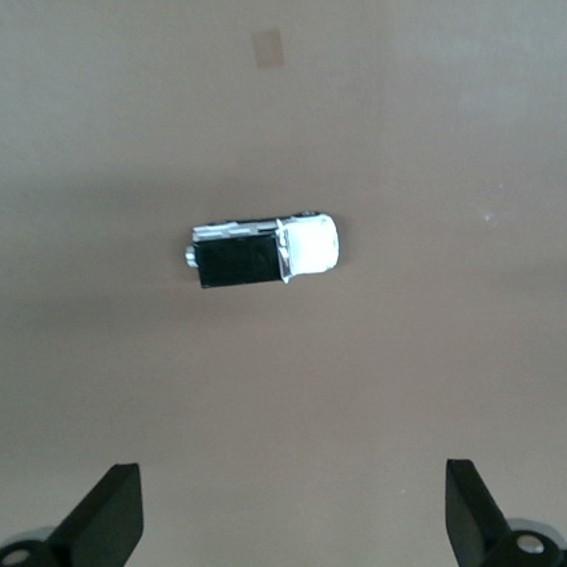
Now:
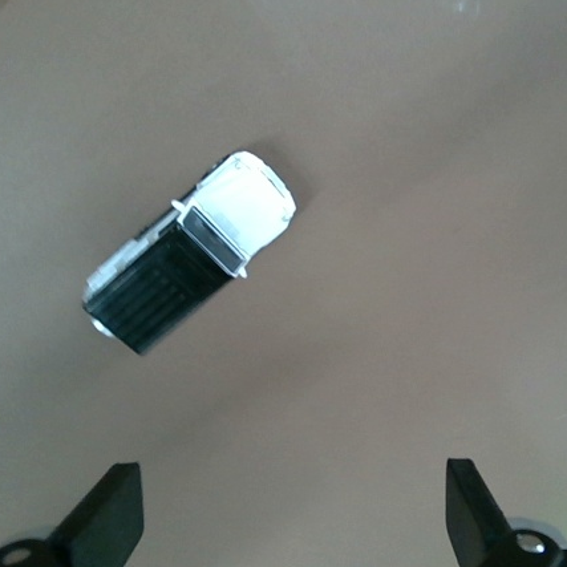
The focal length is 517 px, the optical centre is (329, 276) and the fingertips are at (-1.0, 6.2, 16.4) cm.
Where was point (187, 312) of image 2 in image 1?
[245, 282]
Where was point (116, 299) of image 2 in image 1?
[211, 249]
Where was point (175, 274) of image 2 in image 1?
[253, 258]
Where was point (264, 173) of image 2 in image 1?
[334, 236]
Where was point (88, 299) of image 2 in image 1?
[196, 240]
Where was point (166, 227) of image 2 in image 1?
[265, 230]
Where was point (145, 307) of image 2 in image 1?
[224, 264]
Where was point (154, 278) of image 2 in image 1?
[241, 252]
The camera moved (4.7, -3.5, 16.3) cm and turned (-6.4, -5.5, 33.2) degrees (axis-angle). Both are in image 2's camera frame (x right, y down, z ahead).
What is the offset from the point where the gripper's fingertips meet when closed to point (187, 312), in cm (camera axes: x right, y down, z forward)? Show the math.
In image 1: (245, 282)
Lens distortion: small
With the camera's turn undone = (245, 282) rotated by (6.4, 5.5, -33.2) degrees = (293, 258)
Parallax in x = 293 - 187 = 106 px
Pixels from centre = 293 - 329 = -36 px
Depth = (focal length * move right - pixels from centre * move ahead) / parallax = (517 * 4.7 - (-36) * 16.3) / 106 = (2429.9 - (-586.8)) / 106 = 3016.7 / 106 = 28.5 cm
Right of the camera = (x - centre x) * depth / focal length = (187 - 329) * 28.5 / 517 = -7.8 cm
Down from the camera = (y - centre y) * depth / focal length = (312 - 276) * 28.5 / 517 = 2.0 cm
Offset = (right, down, depth) - fingertips = (-7.8, 2.0, 28.5) - (-1.0, 6.2, 16.4) = (-6.8, -4.2, 12.1) cm
Would closing now pinch that exact spot? no
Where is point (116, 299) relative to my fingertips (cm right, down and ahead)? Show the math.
In image 1: (211, 249)
Lens distortion: small
With the camera's turn undone = (211, 249) rotated by (6.4, 5.5, -33.2) degrees = (247, 249)
Parallax in x = 247 - 116 = 131 px
Pixels from centre = 247 - 329 = -82 px
Depth = (focal length * move right - pixels from centre * move ahead) / parallax = (517 * 4.7 - (-82) * 16.3) / 131 = (2429.9 - (-1336.6)) / 131 = 3766.5 / 131 = 28.8 cm
Right of the camera = (x - centre x) * depth / focal length = (116 - 329) * 28.8 / 517 = -11.9 cm
Down from the camera = (y - centre y) * depth / focal length = (299 - 276) * 28.8 / 517 = 1.3 cm
Offset = (right, down, depth) - fingertips = (-11.9, 1.3, 28.8) - (-1.0, 6.2, 16.4) = (-10.9, -4.9, 12.4) cm
Would closing now pinch that exact spot? no
